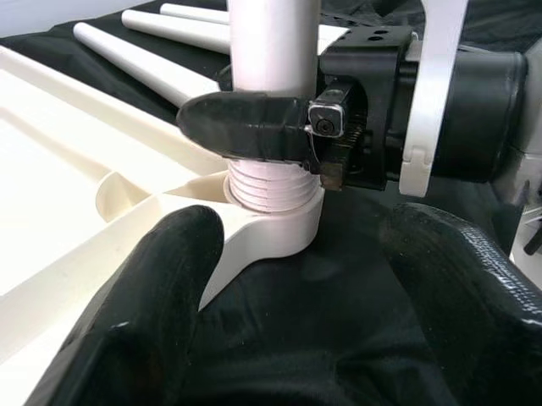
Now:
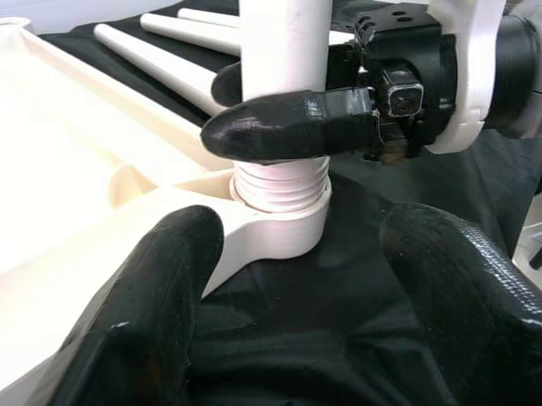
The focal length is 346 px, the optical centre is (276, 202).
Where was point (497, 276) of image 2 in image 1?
on the gripper
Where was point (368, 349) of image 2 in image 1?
[362, 372]
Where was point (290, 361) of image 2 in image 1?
[278, 388]
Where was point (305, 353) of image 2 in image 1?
[294, 378]
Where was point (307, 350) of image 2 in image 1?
[297, 375]
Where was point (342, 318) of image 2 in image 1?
[333, 338]
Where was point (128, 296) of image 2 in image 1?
on the gripper
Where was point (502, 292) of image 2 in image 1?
on the gripper
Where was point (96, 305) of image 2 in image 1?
on the gripper
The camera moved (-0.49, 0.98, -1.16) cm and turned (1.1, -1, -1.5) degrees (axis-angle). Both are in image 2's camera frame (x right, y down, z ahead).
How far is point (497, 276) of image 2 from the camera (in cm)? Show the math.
Match in image 1: it moves with the camera, so can't triangulate
Estimated depth ≈ 6.2 cm
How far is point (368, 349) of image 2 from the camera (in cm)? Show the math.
Match in image 1: (362, 372)
Lens distortion: small
With the camera's turn undone = (362, 372) rotated by (-1.1, 1, 1.5) degrees = (365, 383)
Parallax in y = 383 − 349 = 34 px
Pixels from centre = 383 − 202 = 181 px
Depth = (focal length × move down − pixels from centre × move ahead) / parallax = (346 × 0.98 − 181 × (-1.16)) / 34 = (339.08 − (-209.96)) / 34 = 549.04 / 34 = 16.1 cm
